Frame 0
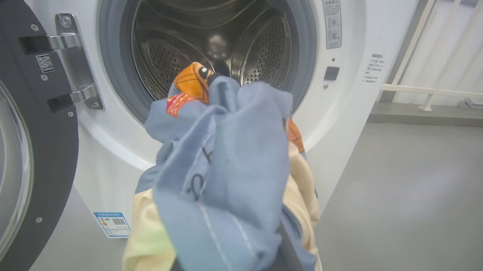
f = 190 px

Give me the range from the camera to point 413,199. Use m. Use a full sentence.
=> Point 413,199 lies at roughly 0.687 m from the camera.
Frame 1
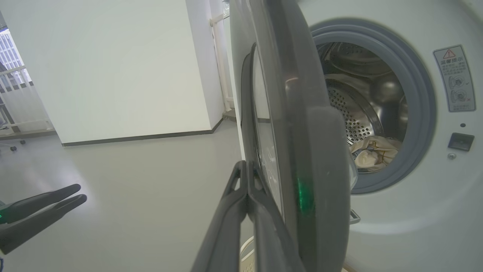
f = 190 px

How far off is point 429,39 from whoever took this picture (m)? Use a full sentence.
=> In camera coordinates, point 429,39 has a depth of 0.220 m.
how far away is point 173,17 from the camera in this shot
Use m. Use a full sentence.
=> The depth of point 173,17 is 1.246 m.
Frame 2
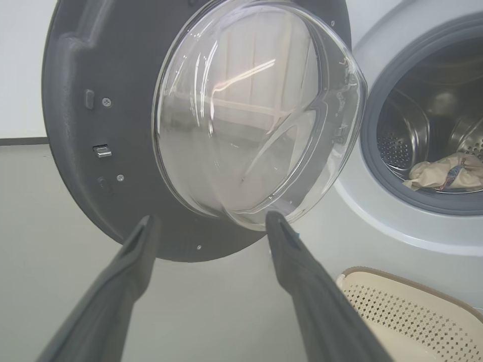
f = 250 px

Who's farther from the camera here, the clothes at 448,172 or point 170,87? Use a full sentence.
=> Out of the clothes at 448,172 and point 170,87, the one further from the camera is the clothes at 448,172.
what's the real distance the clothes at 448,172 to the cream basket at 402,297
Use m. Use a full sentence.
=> The distance from the clothes at 448,172 to the cream basket at 402,297 is 0.292 m.
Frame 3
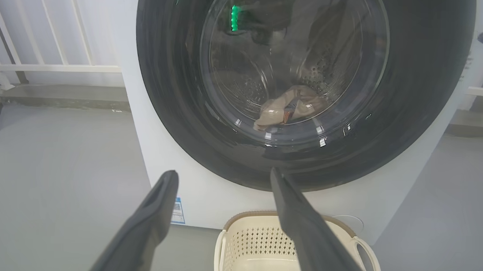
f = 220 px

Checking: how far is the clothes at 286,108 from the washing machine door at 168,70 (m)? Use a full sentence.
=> The distance separating the clothes at 286,108 and the washing machine door at 168,70 is roughly 0.239 m.
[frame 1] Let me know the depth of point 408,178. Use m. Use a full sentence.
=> The estimated depth of point 408,178 from the camera is 0.295 m.
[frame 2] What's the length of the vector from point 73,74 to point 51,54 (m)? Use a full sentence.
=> As the crow flies, point 73,74 to point 51,54 is 0.024 m.
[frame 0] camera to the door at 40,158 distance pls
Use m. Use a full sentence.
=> Looking through the camera, the door at 40,158 is about 0.225 m away.
